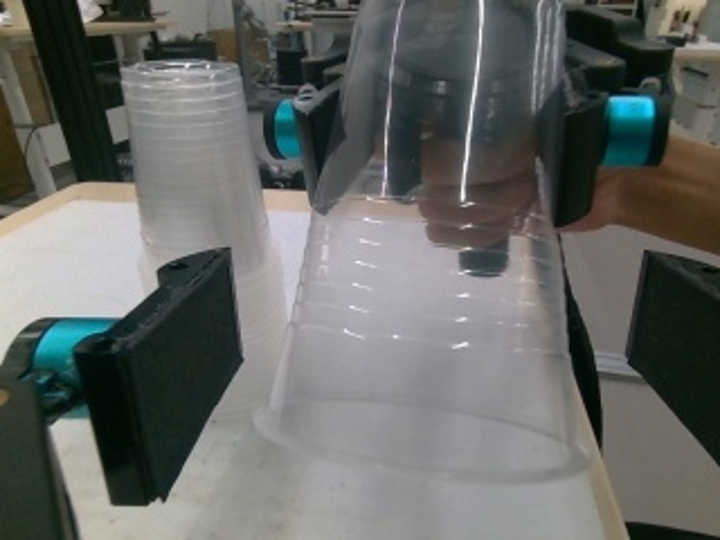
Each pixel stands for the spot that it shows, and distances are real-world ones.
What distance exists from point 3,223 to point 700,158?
0.652 meters

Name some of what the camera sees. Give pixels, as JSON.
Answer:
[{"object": "cup", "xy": [430, 313]}]

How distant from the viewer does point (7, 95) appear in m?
1.767

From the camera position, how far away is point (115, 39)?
2.508 m

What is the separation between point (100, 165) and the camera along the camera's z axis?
1.229 metres

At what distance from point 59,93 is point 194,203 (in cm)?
117.1

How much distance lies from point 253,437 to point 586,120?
236 millimetres

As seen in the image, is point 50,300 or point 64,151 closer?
point 50,300

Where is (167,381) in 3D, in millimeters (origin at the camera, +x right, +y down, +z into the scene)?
(-28, 16, 74)

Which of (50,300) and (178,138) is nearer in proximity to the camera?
(178,138)

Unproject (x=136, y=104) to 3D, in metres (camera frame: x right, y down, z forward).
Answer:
(-0.091, -0.067, 0.204)

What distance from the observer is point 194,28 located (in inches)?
131.00

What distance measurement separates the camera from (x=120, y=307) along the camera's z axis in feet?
1.253

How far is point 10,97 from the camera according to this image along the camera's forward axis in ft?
5.798

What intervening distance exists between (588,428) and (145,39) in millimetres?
3165

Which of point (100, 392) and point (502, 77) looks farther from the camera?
point (502, 77)

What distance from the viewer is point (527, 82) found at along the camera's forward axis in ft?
0.309

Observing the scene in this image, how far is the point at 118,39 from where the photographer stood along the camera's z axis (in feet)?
8.219
